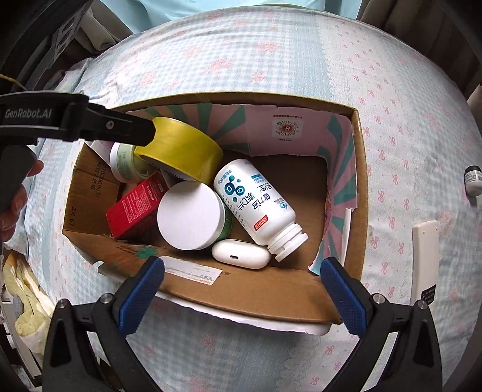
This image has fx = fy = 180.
Does the white earbud case at (241, 253) have a width larger than 50 mm? Return a boolean. False
The white-lidded jar at (190, 215) vs the open cardboard box at (360, 193), which is nearer the lens? open cardboard box
what depth is the yellow tape roll at (181, 148) at
Measure in mm. Just the number. 157
Give me the longest visible dimension of the white earbud case at (241, 253). Measure in mm. Just the number. 57
What depth does the camera see the white earbud case at (241, 253) at (mm)? Just the number. 169
Estimate the distance from the camera to the white pill bottle at (256, 208). Measure in mm. Just the number. 165
